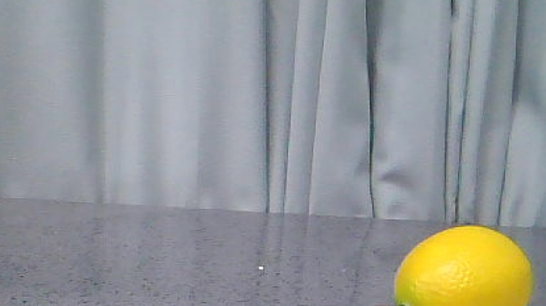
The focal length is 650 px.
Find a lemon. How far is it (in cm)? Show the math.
Position in the image: (465, 283)
Edge pixels: (395, 285), (532, 285)
Span in the image = 532 - 395 = 137 px
Physical span ≈ 7.6 cm
Distance from the camera = focal length * physical span / span in the image = 650 * 7.6 / 137 = 36.1 cm
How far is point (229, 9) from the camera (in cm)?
68.1
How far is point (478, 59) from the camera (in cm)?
68.6
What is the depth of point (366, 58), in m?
0.710
